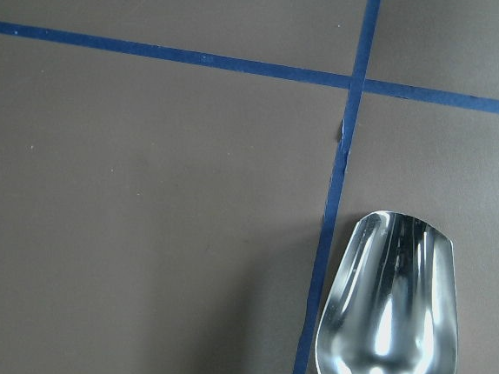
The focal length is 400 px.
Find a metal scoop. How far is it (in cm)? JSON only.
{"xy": [387, 347], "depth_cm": 29.2}
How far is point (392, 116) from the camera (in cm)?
31.0
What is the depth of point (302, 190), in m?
0.32
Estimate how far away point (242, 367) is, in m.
0.33
